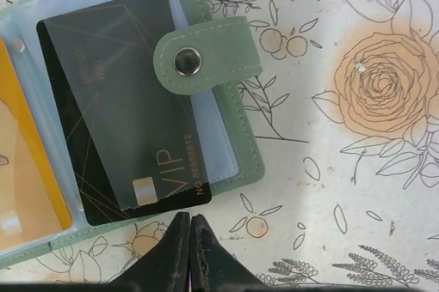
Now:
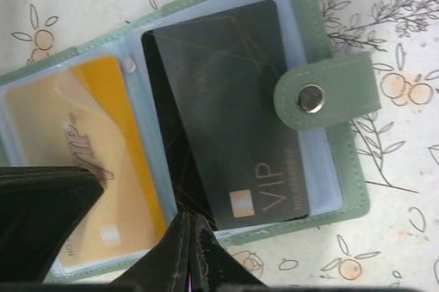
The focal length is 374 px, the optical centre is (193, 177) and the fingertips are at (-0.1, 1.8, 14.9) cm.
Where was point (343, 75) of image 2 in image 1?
[218, 35]
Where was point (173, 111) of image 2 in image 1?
[70, 100]
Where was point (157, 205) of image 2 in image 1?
[57, 190]
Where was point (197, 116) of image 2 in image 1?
[96, 104]
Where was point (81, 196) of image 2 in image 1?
out of view
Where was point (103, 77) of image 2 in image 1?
out of view
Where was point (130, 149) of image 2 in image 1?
[23, 131]
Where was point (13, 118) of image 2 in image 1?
out of view
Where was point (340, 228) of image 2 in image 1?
[242, 188]
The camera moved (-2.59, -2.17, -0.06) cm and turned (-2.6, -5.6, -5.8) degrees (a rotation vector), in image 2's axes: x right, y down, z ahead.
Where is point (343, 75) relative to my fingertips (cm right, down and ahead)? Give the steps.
In image 1: (218, 35)
Lens distortion: small
Without the rotation = (218, 35) rotated by (2.6, 5.6, 5.8) degrees = (271, 18)
Shift in x = 271 - 343 = -72 px
Pixels from centre = 271 - 193 = 78 px
Depth = (focal length · move right - pixels from centre · move ahead) / shift = (374 · (-2.59) - 78 · (-0.06)) / (-72) = (-968.66 - (-4.68)) / (-72) = -963.98 / (-72) = 13.4 cm
Right of the camera = (x - centre x) · depth / focal length = (343 - 193) · 13.4 / 374 = 5.4 cm
Down from the camera = (y - centre y) · depth / focal length = (75 - 177) · 13.4 / 374 = -3.7 cm
From the fingertips = (right, down, depth) - fingertips = (5.4, -3.7, 13.4) - (-0.1, 1.8, 14.9) = (5.5, -5.5, -1.5) cm
Would closing now pinch that exact spot? no
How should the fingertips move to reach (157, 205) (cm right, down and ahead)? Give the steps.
In image 1: (57, 190)
Lens distortion: small
Without the rotation = (57, 190) rotated by (2.6, 5.6, 5.8) degrees = (97, 161)
Shift in x = 97 - 157 = -60 px
Pixels from centre = 97 - 193 = -96 px
Depth = (focal length · move right - pixels from centre · move ahead) / shift = (374 · (-2.59) - (-96) · (-0.06)) / (-60) = (-968.66 - 5.76) / (-60) = -974.42 / (-60) = 16.2 cm
Right of the camera = (x - centre x) · depth / focal length = (157 - 193) · 16.2 / 374 = -1.6 cm
Down from the camera = (y - centre y) · depth / focal length = (205 - 177) · 16.2 / 374 = 1.2 cm
From the fingertips = (right, down, depth) - fingertips = (-1.6, 1.2, 16.2) - (-0.1, 1.8, 14.9) = (-1.5, -0.6, 1.3) cm
Would closing now pinch that exact spot? maybe
